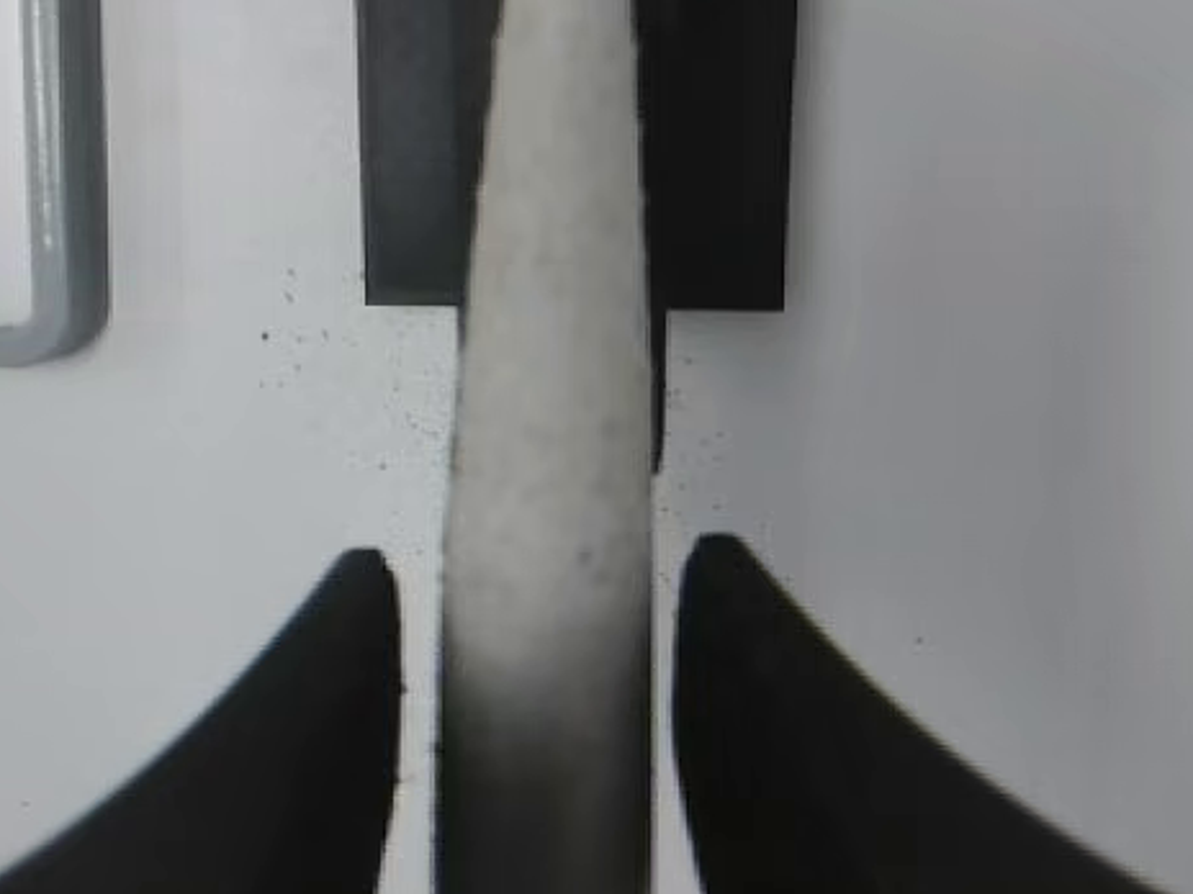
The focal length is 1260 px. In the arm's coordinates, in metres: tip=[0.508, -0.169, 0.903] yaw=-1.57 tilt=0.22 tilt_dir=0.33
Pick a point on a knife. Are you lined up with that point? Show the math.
Knife: at (548, 327)
Where the gripper would land: (540, 645)
Error right in the image ≈ 0.002 m
Error up in the image ≈ 0.034 m
Image right, in the arm's axes = (cos(yaw), sin(yaw)) = (cos(-1.57), sin(-1.57)) = (0.001, -1.000)
Image up, in the arm's axes = (-sin(yaw), cos(yaw)) = (1.000, 0.001)
Move = error right × image right + error up × image up = 0.002 × (0.001, -1.000) + 0.034 × (1.000, 0.001) = (0.034, -0.002) m
Target = tip + move = (0.508, -0.169) + (0.034, -0.002) = (0.542, -0.171) m
Distance to move = √(0.034² + (-0.002)²) = 0.034 m
Lined up (within 0.02 m)? 0.034 ≥ 0.02, so no
